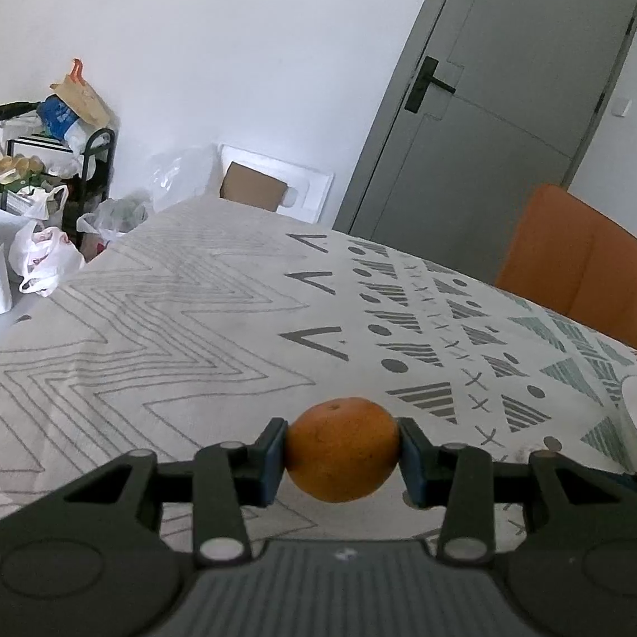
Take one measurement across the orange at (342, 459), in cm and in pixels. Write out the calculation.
Physical size ≈ 3.2 cm
Edge pixels: (338, 399), (346, 501)
Size in the image = √((346 - 338)² + (501 - 399)²) = 102 px
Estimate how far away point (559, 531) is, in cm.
5.9
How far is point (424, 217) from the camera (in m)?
1.539
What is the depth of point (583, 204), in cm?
63.8
